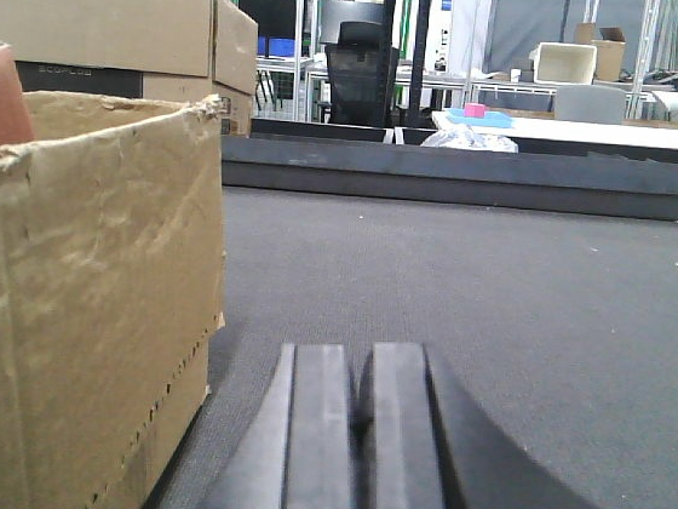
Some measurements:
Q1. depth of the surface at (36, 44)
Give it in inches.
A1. About 39.0in from the camera.

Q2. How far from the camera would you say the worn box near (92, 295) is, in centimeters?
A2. That's 21.9cm.

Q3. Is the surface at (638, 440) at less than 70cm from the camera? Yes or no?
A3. Yes

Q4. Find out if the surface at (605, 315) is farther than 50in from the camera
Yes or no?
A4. No

